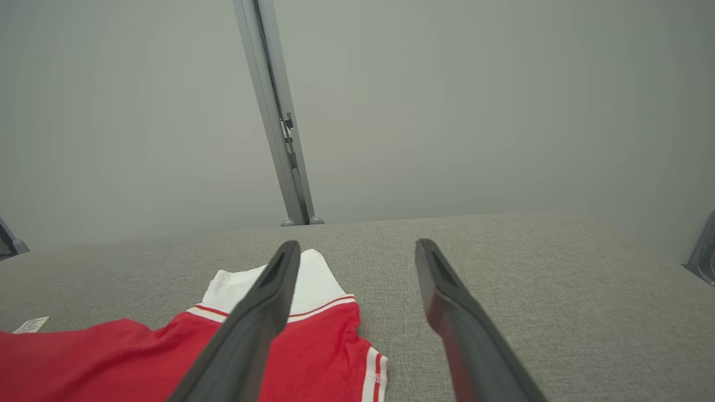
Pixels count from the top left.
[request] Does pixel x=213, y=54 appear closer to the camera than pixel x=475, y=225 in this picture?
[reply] nope
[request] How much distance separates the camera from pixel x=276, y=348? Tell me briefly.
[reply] Roughly 205 mm from the viewpoint.
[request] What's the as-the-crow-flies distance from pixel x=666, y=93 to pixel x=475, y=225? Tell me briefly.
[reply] It comes to 529 mm.
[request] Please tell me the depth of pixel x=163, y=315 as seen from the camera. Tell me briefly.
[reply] The camera is 265 mm from pixel x=163, y=315.
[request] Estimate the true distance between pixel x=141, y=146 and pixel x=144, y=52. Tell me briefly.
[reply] Estimated: 216 mm.
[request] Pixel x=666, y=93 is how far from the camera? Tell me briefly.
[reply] Estimated at 549 mm.
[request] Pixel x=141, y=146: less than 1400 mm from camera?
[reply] yep
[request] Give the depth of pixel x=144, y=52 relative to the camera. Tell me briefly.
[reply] It's about 611 mm away.
